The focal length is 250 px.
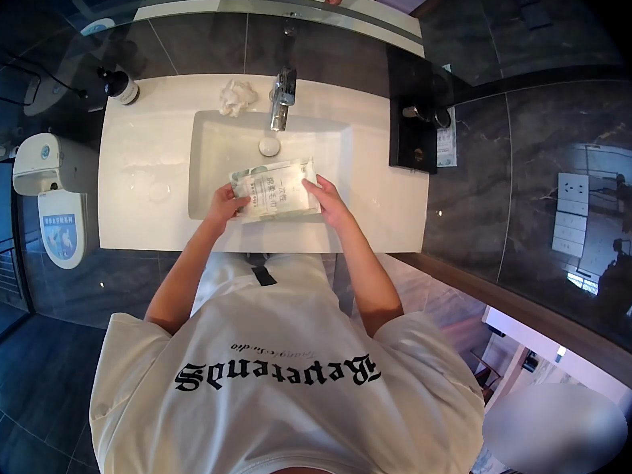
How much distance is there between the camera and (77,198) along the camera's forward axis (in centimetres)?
76.2

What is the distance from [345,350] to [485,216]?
1.883 feet

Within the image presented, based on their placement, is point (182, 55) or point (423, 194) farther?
point (423, 194)

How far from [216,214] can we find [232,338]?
29.1 cm

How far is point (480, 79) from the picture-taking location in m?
0.526

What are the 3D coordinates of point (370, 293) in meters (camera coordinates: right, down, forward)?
(0.111, 0.112, 0.478)

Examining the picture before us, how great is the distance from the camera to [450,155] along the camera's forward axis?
0.708m

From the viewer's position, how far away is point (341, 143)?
2.513 ft

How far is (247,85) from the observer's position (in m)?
0.582

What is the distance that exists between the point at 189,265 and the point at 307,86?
1.990 ft

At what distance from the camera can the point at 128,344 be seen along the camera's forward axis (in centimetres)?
25.5

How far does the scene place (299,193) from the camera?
1.920ft

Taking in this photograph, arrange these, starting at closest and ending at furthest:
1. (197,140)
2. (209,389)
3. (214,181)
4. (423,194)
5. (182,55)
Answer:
(209,389) → (182,55) → (197,140) → (214,181) → (423,194)

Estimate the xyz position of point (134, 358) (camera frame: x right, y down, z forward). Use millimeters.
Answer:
(-244, 168, 236)

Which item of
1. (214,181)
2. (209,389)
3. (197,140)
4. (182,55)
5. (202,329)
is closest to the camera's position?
(209,389)

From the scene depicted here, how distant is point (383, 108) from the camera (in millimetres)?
721

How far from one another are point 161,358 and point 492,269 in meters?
0.762

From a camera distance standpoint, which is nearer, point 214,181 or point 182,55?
point 182,55

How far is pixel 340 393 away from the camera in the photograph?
22.9 centimetres

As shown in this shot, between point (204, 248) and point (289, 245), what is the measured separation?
28.0cm

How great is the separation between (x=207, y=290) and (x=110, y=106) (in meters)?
0.649

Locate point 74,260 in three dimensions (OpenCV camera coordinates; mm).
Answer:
(-1268, 126, 814)
